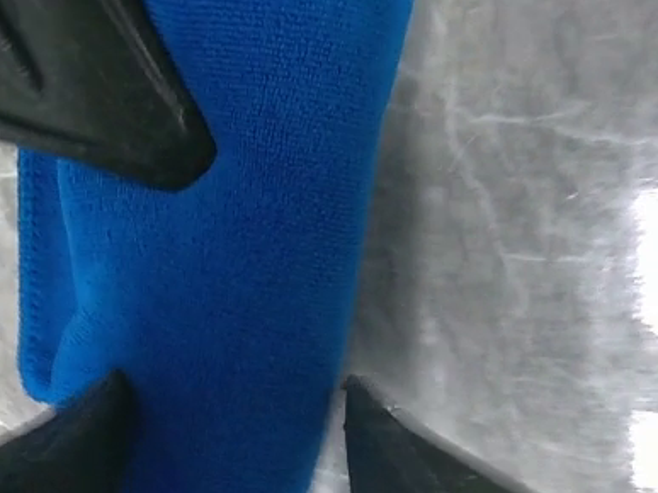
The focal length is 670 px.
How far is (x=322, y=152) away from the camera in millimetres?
134

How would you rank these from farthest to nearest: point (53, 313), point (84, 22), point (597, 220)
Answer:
point (53, 313) → point (597, 220) → point (84, 22)

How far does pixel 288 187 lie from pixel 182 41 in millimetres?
34

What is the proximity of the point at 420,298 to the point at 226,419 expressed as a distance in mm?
66

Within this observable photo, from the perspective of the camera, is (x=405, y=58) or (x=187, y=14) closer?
(x=187, y=14)

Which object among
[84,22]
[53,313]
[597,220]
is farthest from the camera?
[53,313]

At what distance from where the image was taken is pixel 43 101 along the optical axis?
0.398ft

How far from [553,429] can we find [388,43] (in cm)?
10.5

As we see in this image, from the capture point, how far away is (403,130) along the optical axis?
170 mm

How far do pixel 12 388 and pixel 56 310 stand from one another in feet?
0.12

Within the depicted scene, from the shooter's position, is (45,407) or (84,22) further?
(45,407)

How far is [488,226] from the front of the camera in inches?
6.66

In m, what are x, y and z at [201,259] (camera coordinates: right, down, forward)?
(-0.025, 0.003, 0.131)

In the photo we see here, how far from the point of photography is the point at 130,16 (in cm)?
12.4

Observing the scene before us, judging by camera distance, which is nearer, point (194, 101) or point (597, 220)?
point (194, 101)

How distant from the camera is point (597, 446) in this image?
0.564ft

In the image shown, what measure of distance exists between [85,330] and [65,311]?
0.06m

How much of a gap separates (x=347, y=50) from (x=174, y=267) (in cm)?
5.3

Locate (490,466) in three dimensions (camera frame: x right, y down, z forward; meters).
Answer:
(0.043, 0.059, 0.178)

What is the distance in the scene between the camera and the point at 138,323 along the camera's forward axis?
130mm

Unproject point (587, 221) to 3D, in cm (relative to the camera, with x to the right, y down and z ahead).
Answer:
(6.1, -0.5, 16.5)

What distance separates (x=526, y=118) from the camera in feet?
0.54

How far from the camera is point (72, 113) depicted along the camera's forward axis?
12.4 cm
